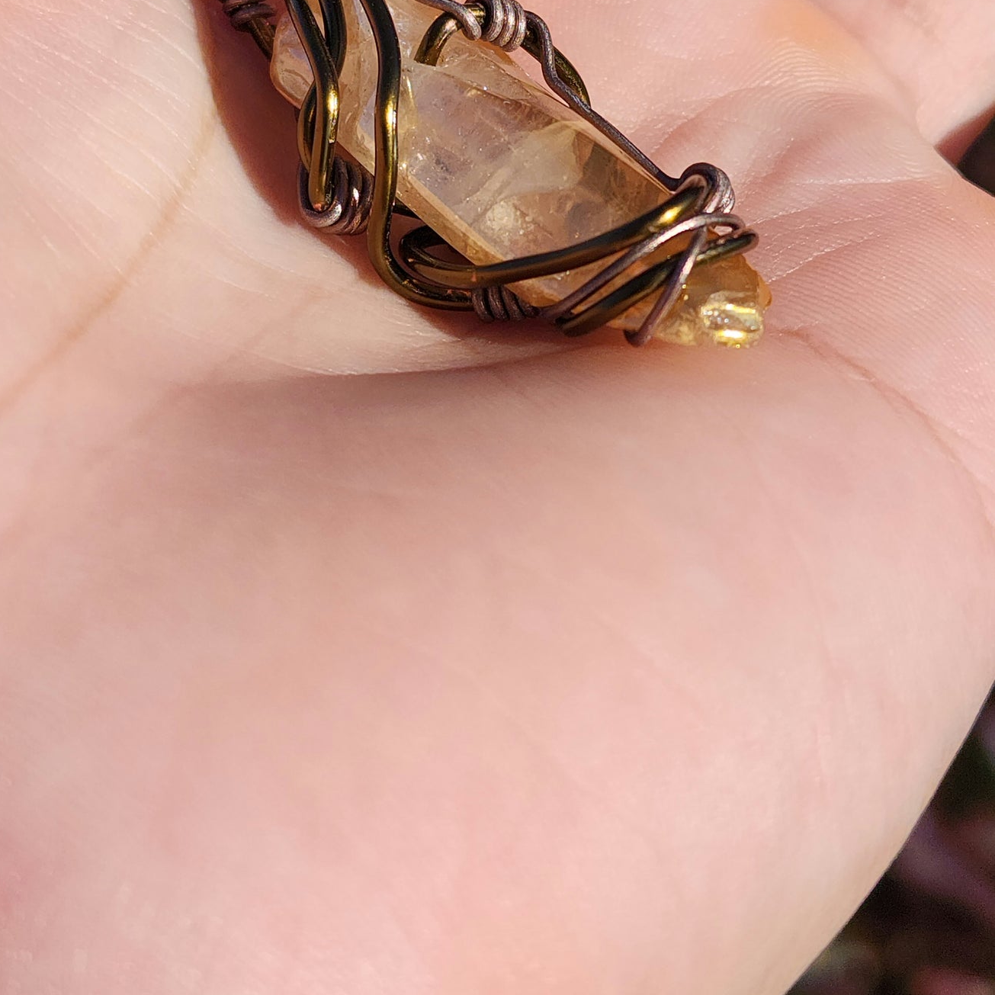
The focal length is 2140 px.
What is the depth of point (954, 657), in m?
0.109
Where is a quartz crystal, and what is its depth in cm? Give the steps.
Pixel: (508, 165)
Opposite edges: (285, 16), (759, 333)
Apparent size = √((759 − 285)² + (333 − 16)²) = 570 px
Physical size ≈ 3.3 cm
Depth = focal length × physical size / apparent size = 2140 × 3.3 / 570 = 12.4 cm
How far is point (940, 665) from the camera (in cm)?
10.8
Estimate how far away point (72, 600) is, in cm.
10.3
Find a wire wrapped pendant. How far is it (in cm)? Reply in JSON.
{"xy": [441, 120], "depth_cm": 12.4}
